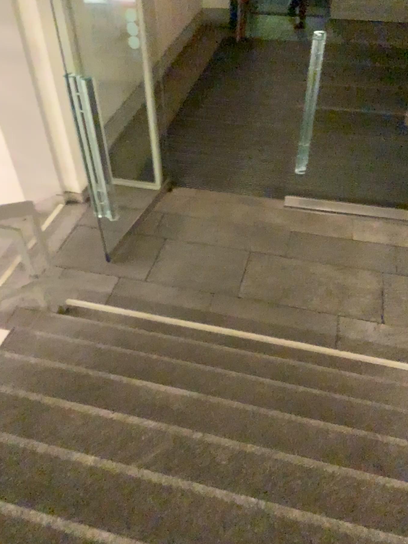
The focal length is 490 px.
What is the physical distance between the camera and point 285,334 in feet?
11.3

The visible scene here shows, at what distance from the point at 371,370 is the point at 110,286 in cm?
206

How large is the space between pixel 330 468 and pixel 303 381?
771 mm

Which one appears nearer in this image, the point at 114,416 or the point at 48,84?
the point at 114,416

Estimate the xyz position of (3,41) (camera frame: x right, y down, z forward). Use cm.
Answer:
(-157, -180, 377)

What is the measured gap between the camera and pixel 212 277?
398cm

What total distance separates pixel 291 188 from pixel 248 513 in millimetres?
3612

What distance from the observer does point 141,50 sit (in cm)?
392

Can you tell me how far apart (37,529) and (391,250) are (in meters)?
3.55

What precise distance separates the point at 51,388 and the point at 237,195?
293cm

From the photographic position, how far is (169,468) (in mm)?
1975

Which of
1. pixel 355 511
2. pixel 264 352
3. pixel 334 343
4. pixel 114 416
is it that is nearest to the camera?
pixel 355 511

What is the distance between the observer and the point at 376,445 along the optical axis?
2276 millimetres

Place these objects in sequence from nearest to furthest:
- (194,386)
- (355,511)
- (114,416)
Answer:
(355,511) → (114,416) → (194,386)

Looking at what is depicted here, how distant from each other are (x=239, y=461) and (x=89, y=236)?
2.85 metres

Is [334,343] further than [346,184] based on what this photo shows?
No

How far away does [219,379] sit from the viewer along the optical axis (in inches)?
107

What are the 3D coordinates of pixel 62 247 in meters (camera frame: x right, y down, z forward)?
(-1.25, -0.21, 4.29)

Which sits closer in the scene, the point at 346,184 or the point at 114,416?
the point at 114,416

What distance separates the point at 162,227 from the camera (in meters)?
4.47

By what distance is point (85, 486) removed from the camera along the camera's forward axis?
179 cm

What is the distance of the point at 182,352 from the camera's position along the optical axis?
3.03 meters

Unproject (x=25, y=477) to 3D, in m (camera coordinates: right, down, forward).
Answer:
(-0.66, 0.77, 1.81)
